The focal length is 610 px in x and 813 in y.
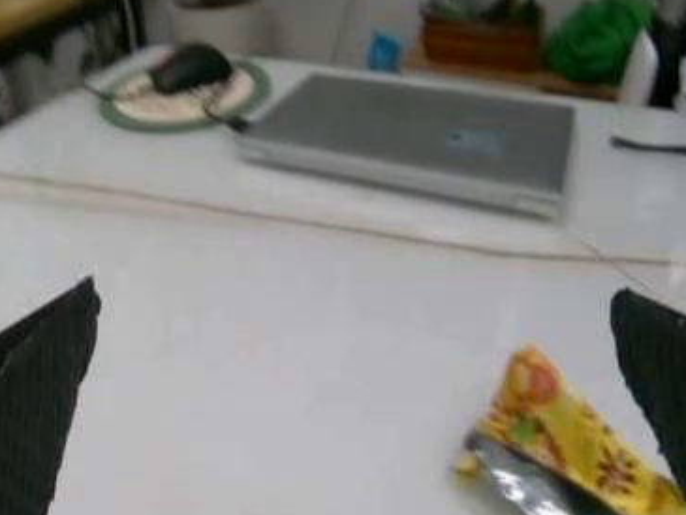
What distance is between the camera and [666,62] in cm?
87.7

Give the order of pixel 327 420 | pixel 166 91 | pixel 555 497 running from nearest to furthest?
pixel 555 497 < pixel 327 420 < pixel 166 91

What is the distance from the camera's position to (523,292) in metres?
0.459

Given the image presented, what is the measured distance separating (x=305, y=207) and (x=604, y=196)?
0.874 ft

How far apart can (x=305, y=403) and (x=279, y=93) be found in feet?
1.473

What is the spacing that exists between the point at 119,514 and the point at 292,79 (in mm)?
551

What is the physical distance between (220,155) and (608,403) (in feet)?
1.350

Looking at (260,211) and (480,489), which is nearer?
(480,489)

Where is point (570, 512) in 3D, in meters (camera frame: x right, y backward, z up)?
(0.107, -0.295, -0.091)

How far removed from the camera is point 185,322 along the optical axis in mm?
433

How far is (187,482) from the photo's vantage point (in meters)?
0.330

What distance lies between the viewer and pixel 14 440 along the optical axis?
0.083 metres

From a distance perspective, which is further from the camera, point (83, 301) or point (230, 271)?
point (230, 271)

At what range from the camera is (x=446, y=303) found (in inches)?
17.78

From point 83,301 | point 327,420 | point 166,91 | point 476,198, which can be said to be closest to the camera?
point 83,301

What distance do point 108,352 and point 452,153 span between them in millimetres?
338

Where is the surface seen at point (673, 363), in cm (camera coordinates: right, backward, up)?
(5.5, -10.6, -1.3)

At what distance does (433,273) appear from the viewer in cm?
47.8

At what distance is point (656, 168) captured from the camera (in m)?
0.601

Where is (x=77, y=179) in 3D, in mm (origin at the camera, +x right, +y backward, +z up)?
(-270, -596, 60)

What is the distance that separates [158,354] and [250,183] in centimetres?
21.2

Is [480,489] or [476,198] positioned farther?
[476,198]

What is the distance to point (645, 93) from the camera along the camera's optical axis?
901mm
